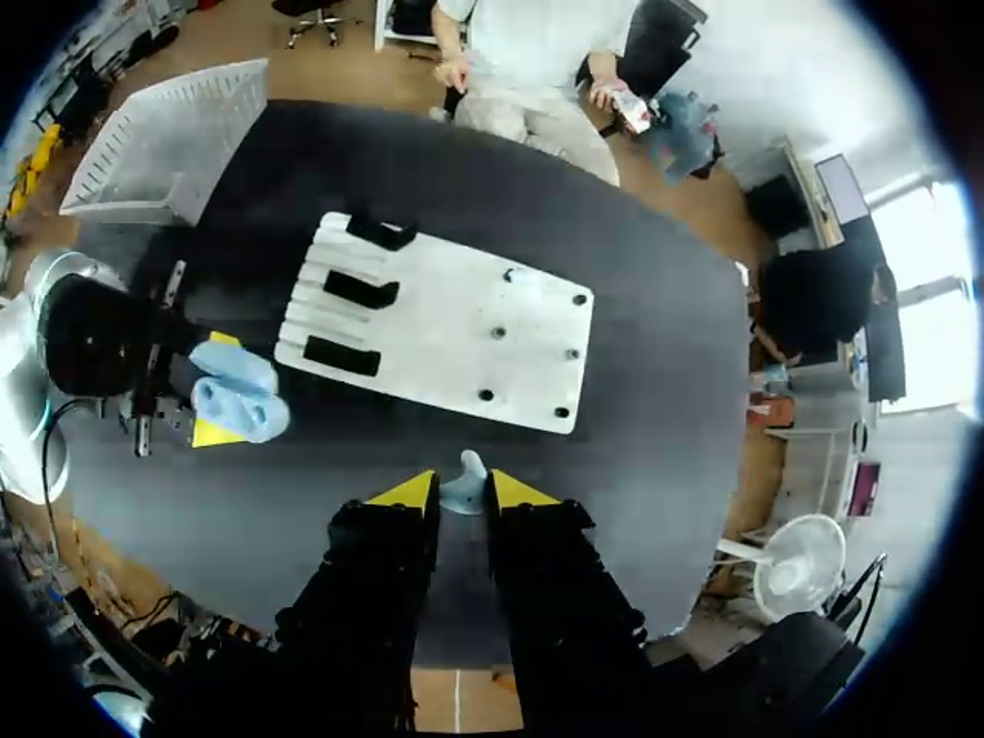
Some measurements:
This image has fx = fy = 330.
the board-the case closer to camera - the case
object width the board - 15.9 cm
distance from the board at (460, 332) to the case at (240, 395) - 20.8 cm
